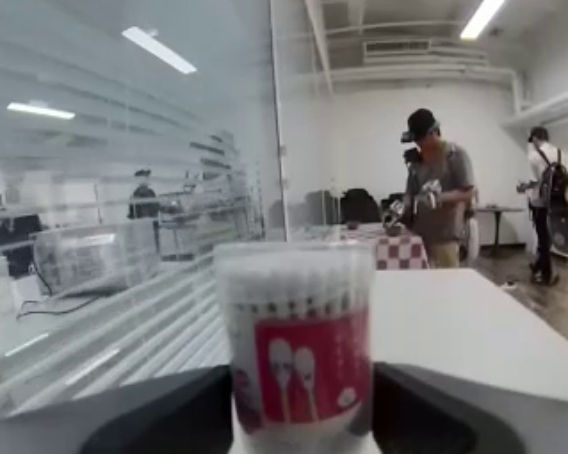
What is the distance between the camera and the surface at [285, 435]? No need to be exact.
7 centimetres

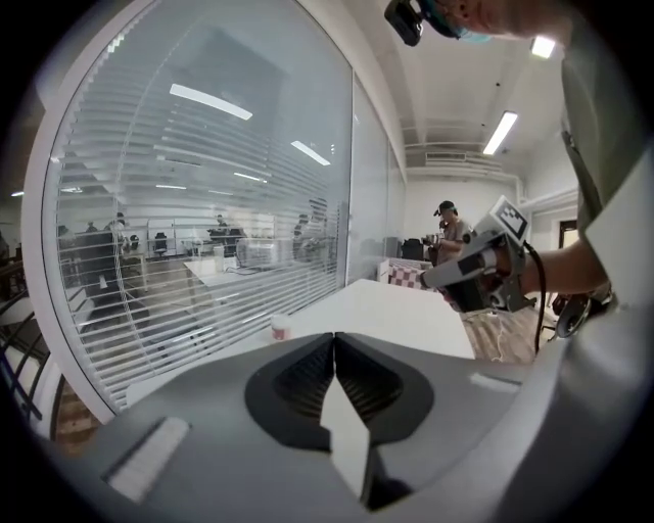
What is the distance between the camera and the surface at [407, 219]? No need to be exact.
355 centimetres

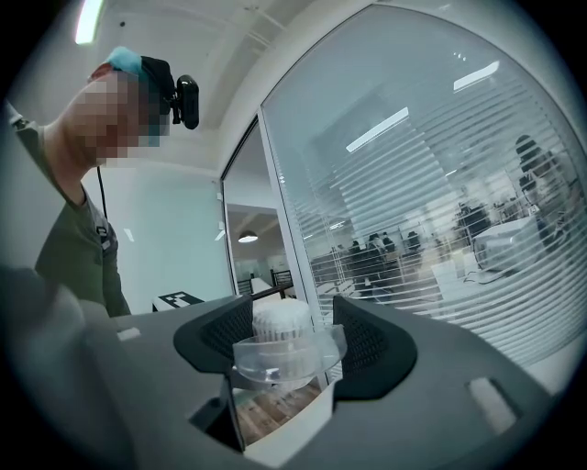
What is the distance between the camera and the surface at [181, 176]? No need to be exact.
114 centimetres

